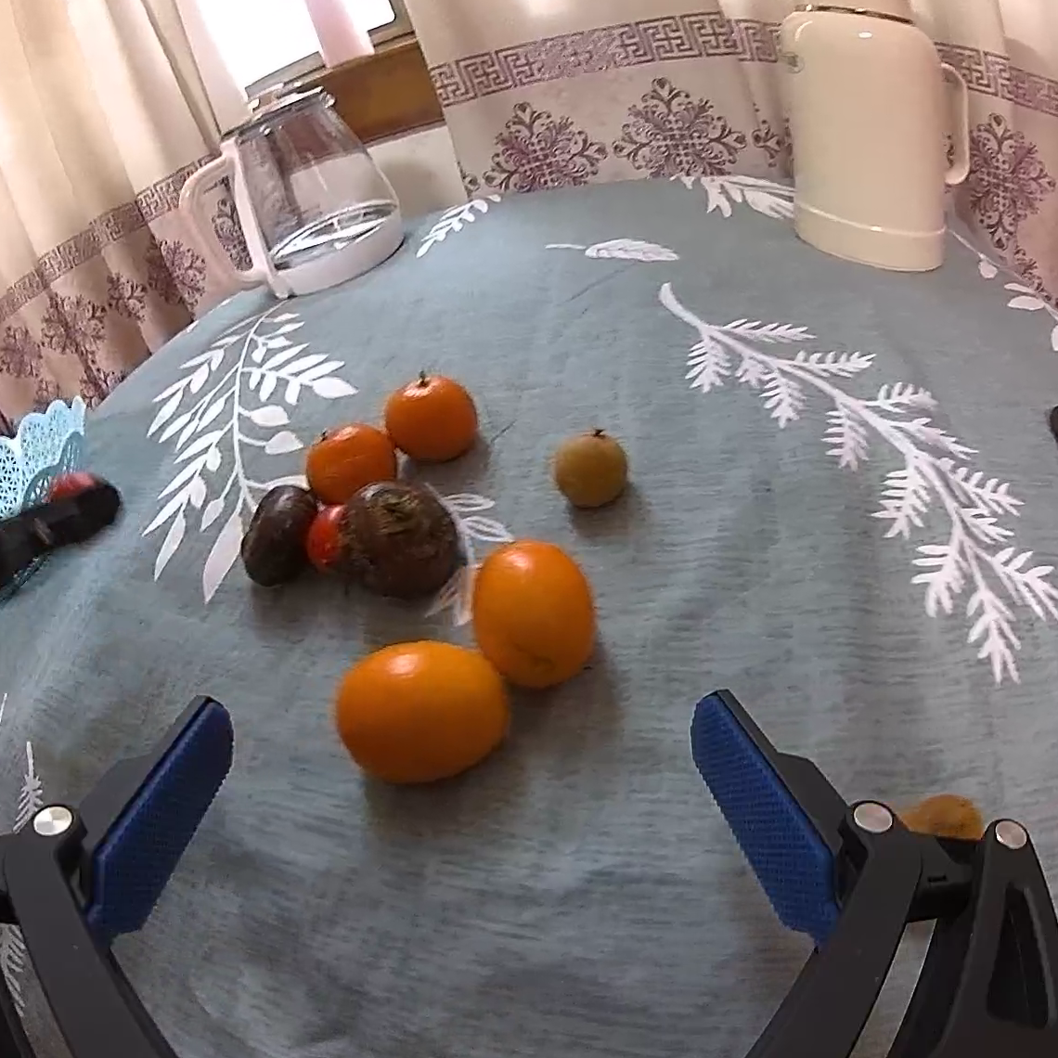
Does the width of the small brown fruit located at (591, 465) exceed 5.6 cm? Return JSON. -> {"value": false}
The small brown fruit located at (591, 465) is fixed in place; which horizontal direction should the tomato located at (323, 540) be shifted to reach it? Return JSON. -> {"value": "right"}
